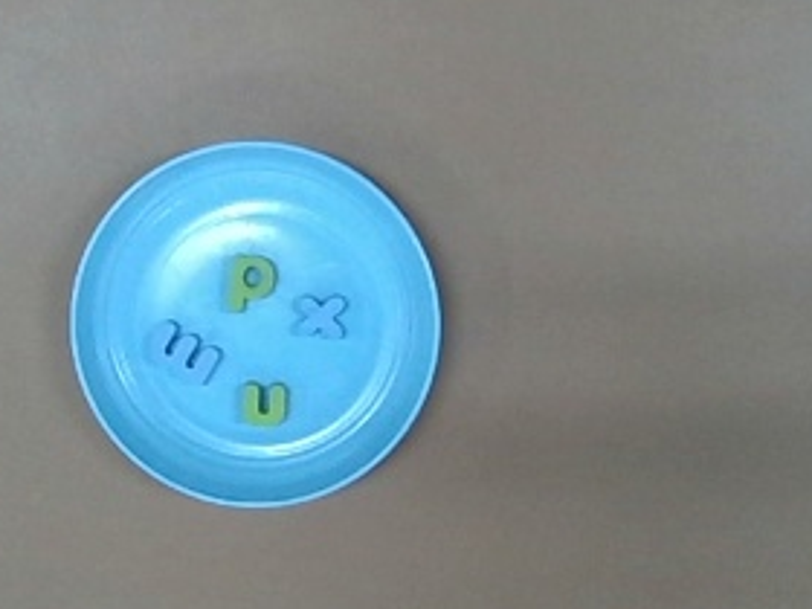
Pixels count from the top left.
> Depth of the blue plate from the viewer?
62.4 cm
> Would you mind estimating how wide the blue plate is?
19.8 cm
